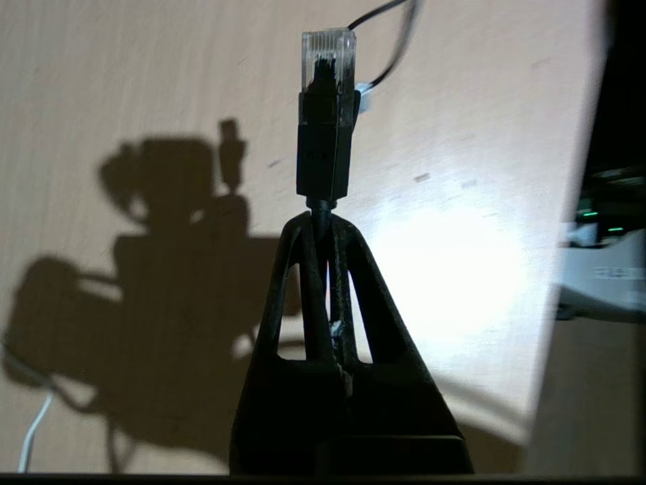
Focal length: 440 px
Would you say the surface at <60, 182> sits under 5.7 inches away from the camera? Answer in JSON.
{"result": false}
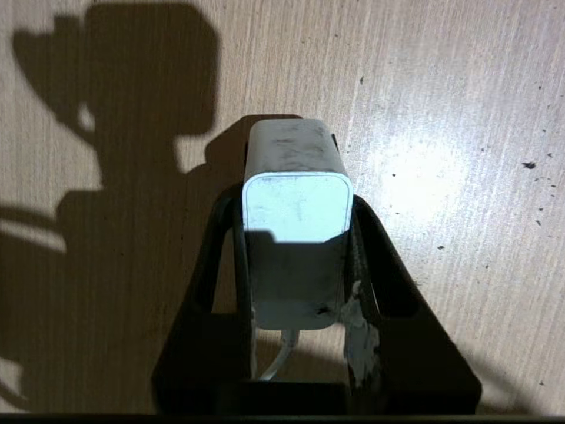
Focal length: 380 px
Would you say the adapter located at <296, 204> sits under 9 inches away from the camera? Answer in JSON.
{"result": true}
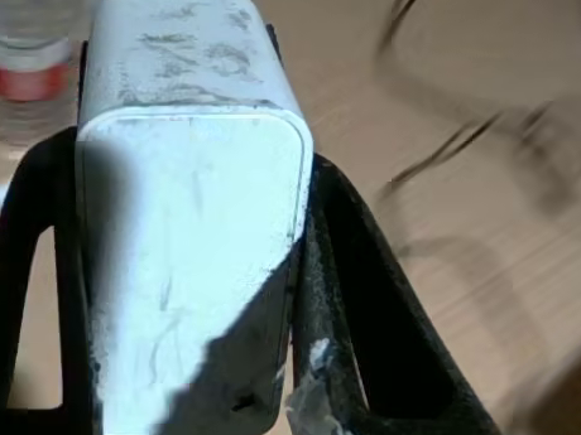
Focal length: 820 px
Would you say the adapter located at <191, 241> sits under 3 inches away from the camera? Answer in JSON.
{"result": false}
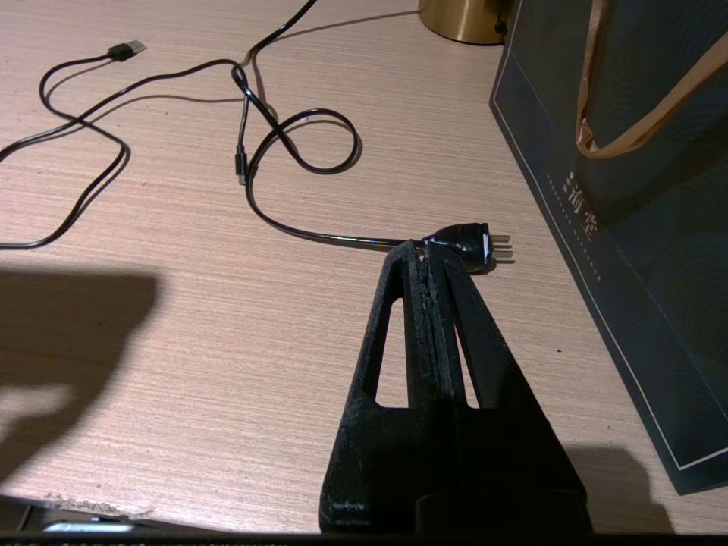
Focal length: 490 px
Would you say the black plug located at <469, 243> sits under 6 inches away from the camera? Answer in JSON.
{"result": false}
